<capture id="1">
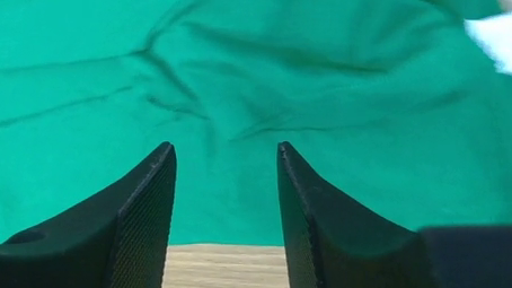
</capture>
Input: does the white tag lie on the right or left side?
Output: Right
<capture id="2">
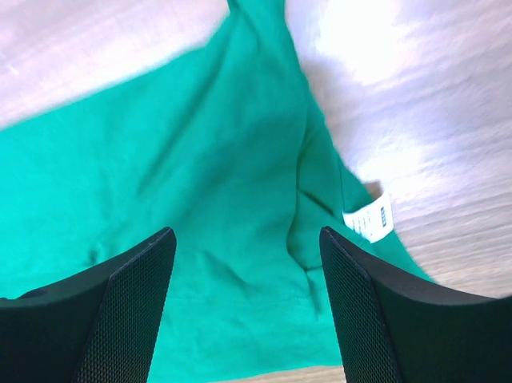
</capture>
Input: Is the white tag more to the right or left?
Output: Right
